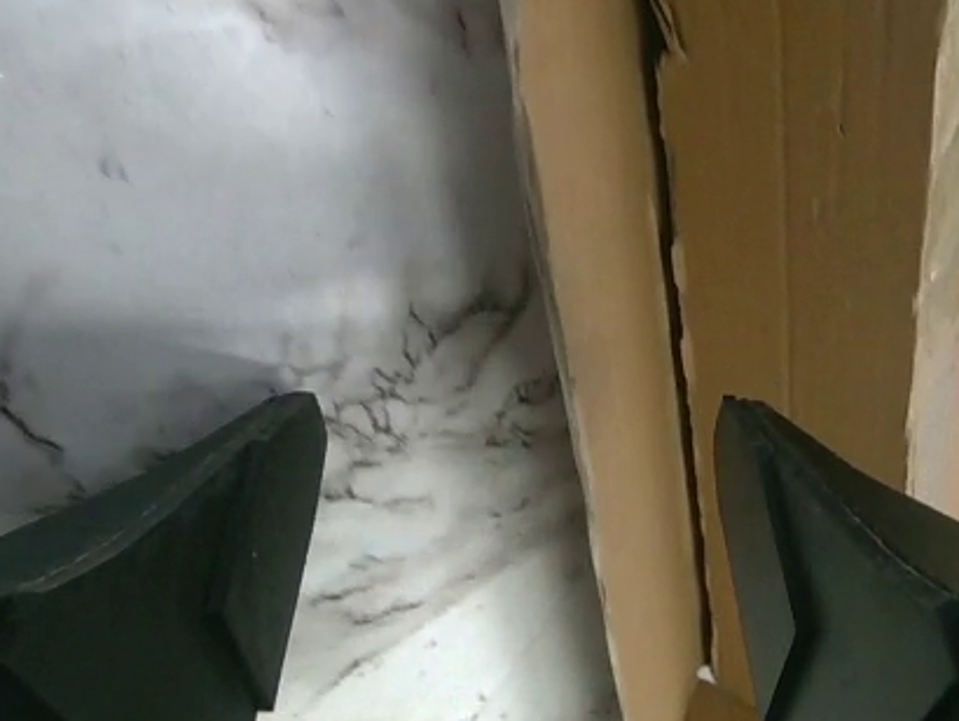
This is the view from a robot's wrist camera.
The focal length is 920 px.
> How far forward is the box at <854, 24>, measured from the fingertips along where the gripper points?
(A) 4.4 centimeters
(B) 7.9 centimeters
A
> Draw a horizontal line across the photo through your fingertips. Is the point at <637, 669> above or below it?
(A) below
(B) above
A
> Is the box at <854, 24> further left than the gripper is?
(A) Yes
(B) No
B
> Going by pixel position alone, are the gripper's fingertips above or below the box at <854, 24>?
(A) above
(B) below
B
